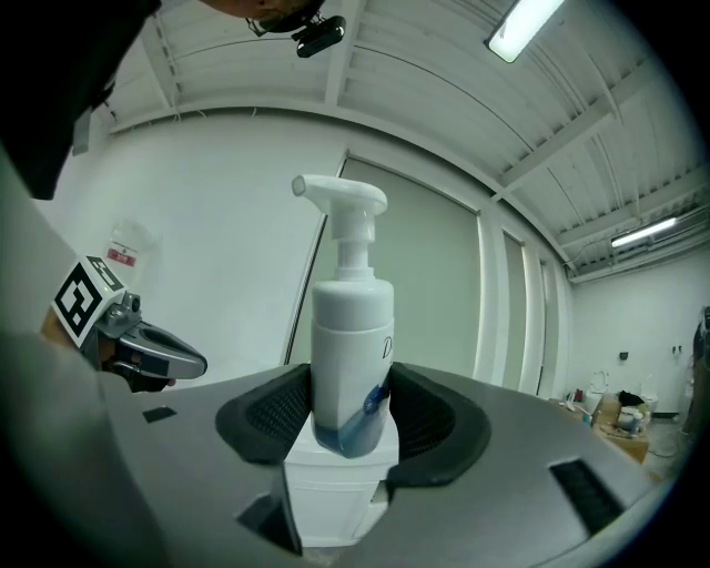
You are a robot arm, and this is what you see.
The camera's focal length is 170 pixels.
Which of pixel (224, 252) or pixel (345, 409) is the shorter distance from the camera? pixel (345, 409)
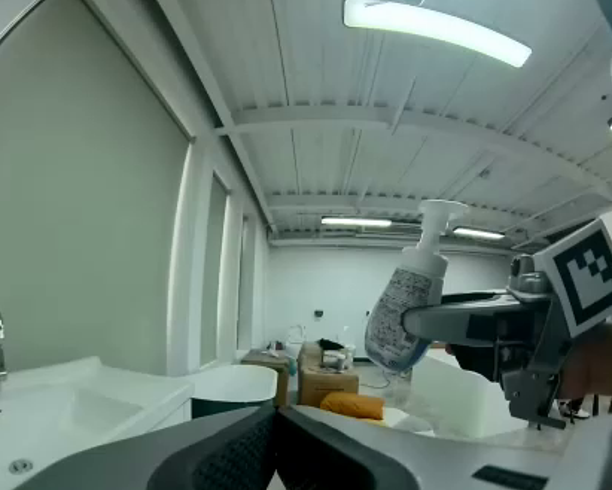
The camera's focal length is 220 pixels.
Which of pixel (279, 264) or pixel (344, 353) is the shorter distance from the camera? pixel (344, 353)
